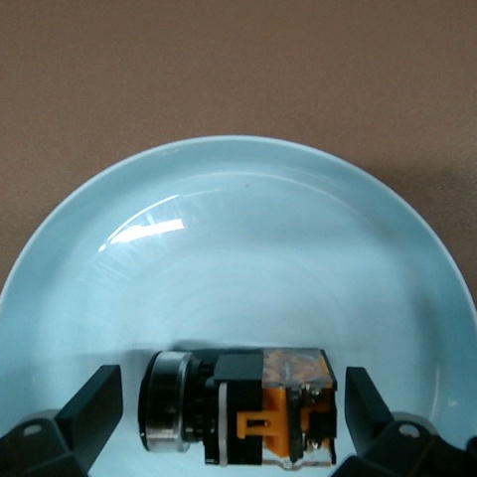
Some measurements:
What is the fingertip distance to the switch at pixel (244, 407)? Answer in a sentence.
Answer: The straight-line distance between the gripper tips and the switch at pixel (244, 407) is 39 mm.
